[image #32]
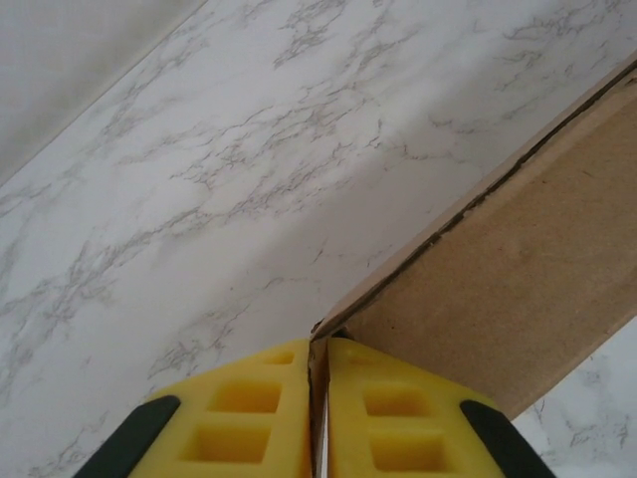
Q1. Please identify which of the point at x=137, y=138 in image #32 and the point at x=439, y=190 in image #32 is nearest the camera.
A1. the point at x=439, y=190 in image #32

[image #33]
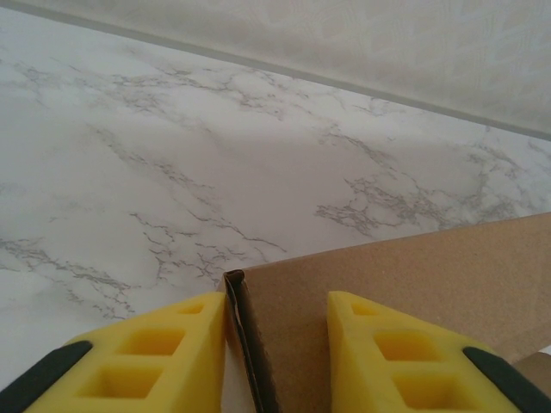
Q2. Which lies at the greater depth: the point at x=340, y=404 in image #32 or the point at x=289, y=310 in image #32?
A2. the point at x=289, y=310 in image #32

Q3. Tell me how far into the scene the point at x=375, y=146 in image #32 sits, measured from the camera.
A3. 32.6cm

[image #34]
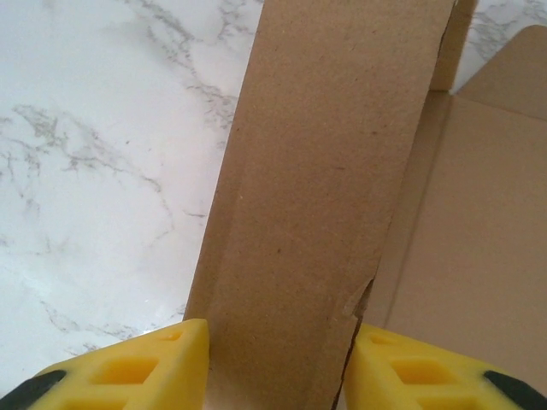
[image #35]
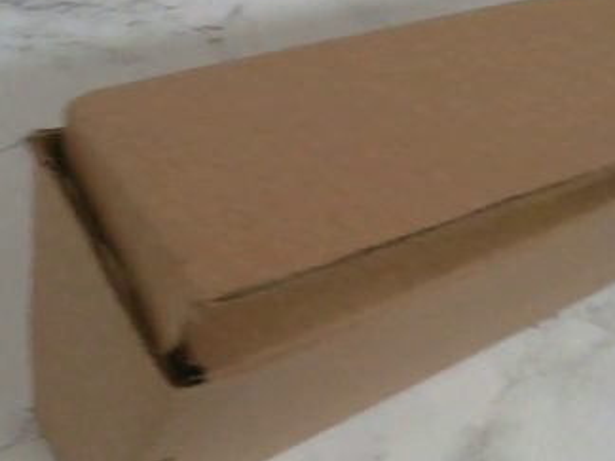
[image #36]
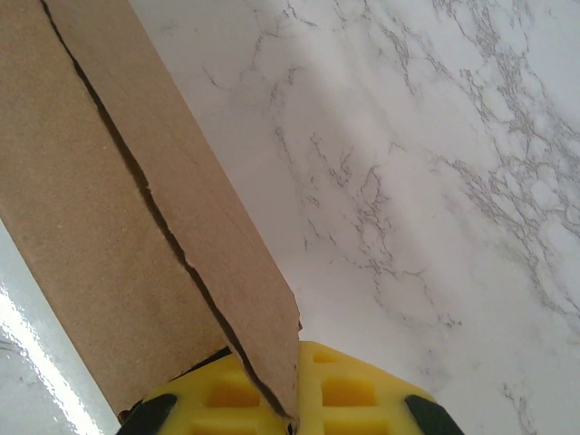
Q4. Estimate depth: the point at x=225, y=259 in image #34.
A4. 9.7cm

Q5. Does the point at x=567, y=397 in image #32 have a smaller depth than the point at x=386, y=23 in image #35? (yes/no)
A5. yes

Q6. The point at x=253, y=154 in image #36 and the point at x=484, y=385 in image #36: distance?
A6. 26.2cm

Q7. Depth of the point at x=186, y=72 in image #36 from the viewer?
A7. 26.2cm

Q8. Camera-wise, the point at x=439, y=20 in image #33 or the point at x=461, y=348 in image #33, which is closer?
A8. the point at x=461, y=348 in image #33

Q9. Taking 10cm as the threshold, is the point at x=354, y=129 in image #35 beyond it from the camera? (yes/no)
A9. yes

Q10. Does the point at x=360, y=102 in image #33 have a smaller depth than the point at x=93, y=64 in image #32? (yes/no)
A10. yes

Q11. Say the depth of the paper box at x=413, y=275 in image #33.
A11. 12.4cm

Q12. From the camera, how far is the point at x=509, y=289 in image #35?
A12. 19.6cm

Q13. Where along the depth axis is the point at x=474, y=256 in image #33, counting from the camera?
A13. 14.3cm

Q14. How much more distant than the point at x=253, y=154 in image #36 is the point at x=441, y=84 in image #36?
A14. 5.0cm

